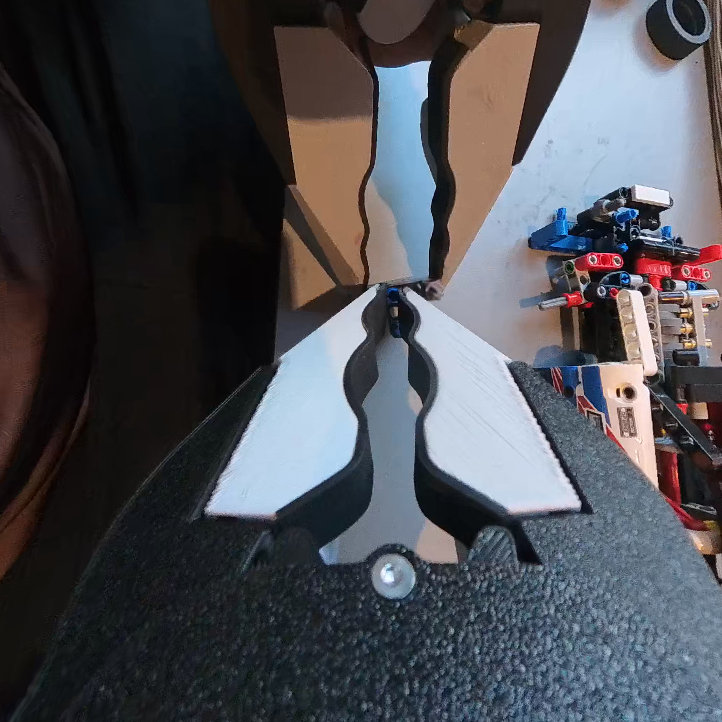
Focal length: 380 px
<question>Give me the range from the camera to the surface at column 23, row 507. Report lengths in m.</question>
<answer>0.215 metres.</answer>
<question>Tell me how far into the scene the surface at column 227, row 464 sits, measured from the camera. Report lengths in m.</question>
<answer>0.075 metres.</answer>
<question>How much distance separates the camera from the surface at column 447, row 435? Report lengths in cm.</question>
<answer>7.7 centimetres.</answer>
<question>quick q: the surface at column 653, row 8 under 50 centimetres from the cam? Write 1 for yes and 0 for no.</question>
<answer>1</answer>
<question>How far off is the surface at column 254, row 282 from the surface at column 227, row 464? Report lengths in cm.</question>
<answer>20.7 centimetres.</answer>
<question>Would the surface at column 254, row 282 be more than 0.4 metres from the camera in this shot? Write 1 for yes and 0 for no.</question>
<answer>0</answer>
